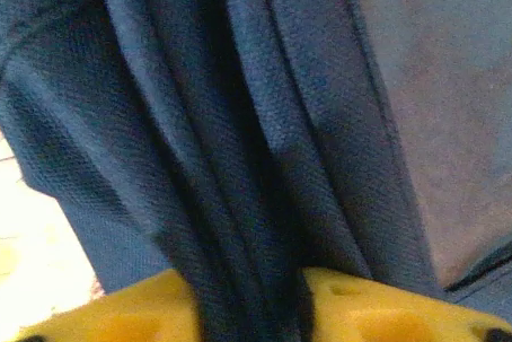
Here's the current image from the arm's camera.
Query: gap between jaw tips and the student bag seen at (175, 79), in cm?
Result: around 4.9 cm
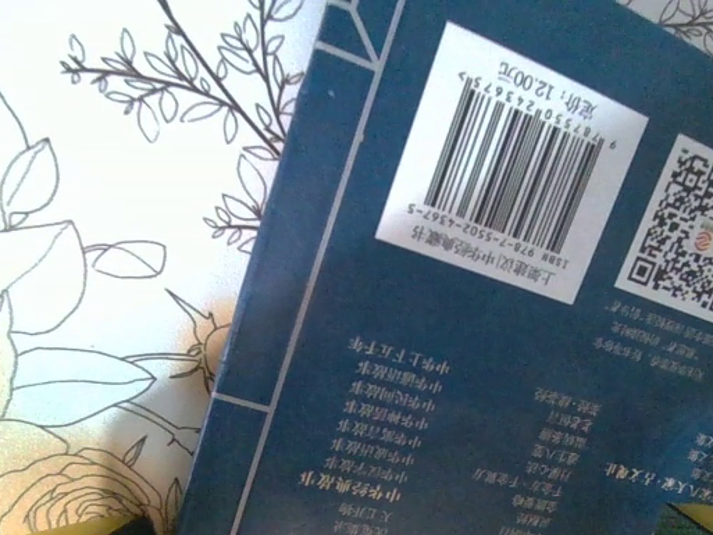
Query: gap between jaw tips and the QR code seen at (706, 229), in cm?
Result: around 7.4 cm
